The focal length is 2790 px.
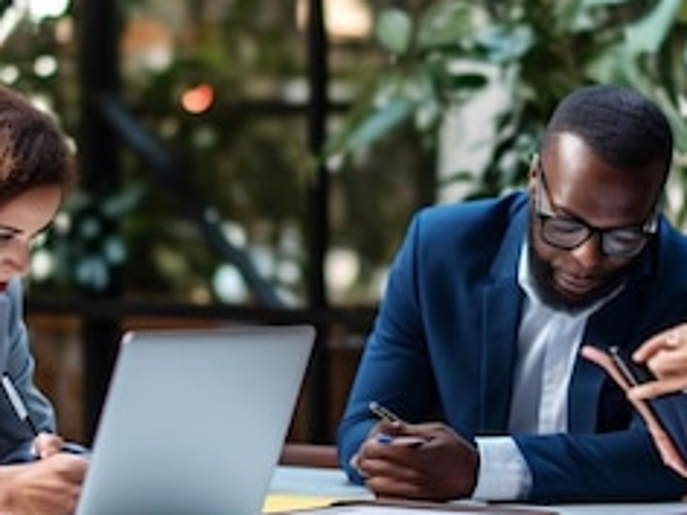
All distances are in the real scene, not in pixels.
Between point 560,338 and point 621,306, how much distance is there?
0.10 meters

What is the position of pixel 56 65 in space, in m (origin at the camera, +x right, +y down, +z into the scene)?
(-0.82, -0.55, 7.95)

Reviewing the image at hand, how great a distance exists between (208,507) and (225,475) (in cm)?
4

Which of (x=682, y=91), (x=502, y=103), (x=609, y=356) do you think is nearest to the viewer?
(x=609, y=356)

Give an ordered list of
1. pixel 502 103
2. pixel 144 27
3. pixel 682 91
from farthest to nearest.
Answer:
pixel 144 27
pixel 502 103
pixel 682 91

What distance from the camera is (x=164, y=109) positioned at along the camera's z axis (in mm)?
8298

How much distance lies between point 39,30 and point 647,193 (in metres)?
4.41

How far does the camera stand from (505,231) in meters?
4.06

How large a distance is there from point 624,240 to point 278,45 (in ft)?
17.4

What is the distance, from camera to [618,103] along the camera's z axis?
12.5ft

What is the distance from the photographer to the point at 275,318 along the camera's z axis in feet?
23.1

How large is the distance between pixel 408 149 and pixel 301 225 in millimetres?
546

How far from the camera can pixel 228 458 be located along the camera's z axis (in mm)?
2924

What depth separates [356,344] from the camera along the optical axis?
7.46 meters

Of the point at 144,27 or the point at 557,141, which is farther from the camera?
the point at 144,27

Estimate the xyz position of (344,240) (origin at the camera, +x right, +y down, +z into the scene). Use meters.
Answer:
(0.00, -0.05, 8.47)

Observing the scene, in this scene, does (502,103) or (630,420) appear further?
(502,103)

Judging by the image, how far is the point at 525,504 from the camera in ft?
11.9

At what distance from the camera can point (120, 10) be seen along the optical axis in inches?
325

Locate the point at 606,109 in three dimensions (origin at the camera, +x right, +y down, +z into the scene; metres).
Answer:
(0.36, -0.20, 3.79)

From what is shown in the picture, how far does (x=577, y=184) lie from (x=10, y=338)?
821mm

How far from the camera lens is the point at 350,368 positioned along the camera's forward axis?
7.40m
